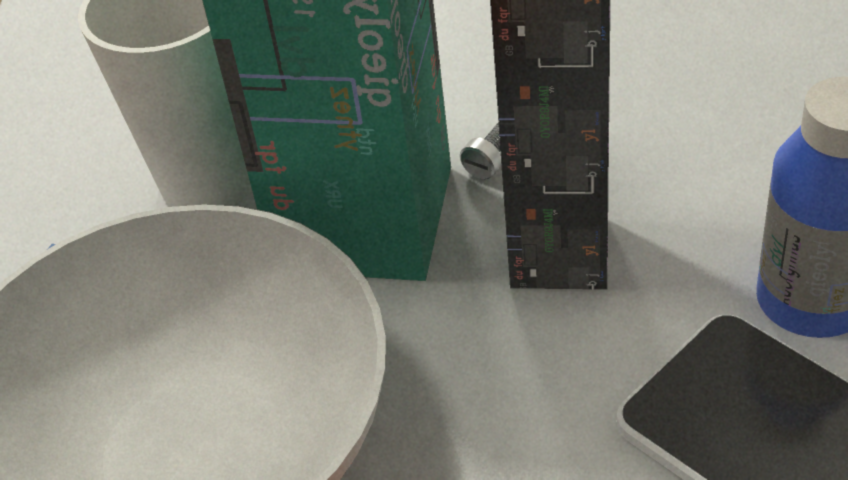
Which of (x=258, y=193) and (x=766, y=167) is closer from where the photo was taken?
(x=258, y=193)

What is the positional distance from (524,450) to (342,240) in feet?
0.401

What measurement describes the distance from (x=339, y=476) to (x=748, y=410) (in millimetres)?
160

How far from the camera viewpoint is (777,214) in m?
0.492

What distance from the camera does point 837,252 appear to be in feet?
1.592

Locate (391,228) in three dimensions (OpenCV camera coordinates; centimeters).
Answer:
(-1.4, -0.5, 54.1)

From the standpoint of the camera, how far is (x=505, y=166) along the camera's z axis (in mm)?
503

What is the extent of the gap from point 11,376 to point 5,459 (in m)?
0.036

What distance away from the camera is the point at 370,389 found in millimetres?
473

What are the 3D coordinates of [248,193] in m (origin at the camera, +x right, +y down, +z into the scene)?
(-0.083, -0.022, 0.612)

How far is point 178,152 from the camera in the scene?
0.572m

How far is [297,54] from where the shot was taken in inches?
18.93

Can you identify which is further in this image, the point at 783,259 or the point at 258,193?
the point at 258,193

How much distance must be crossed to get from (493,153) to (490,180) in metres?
0.016

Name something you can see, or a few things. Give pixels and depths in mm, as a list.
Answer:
- bolt [482,155]: 591 mm

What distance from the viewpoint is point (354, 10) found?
0.462 metres

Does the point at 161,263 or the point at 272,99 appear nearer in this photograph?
the point at 272,99

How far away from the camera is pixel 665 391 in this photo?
500mm
